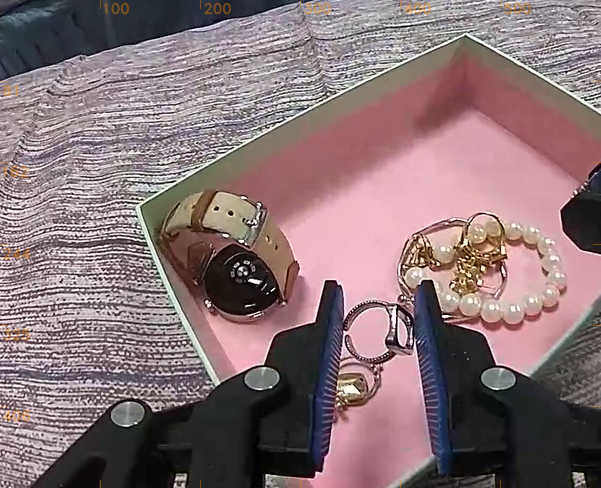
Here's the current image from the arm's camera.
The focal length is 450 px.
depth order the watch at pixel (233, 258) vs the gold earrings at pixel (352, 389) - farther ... The watch
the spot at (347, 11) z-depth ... 13.6 in
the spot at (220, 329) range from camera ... 7.8 in
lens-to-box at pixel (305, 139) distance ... 8.3 in
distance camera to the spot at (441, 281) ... 7.5 in
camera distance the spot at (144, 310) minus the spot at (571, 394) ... 2.3 in
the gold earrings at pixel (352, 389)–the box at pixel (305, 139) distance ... 4.6 in
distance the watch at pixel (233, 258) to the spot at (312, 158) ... 2.5 in
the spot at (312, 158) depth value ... 8.7 in
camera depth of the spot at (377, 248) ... 8.2 in
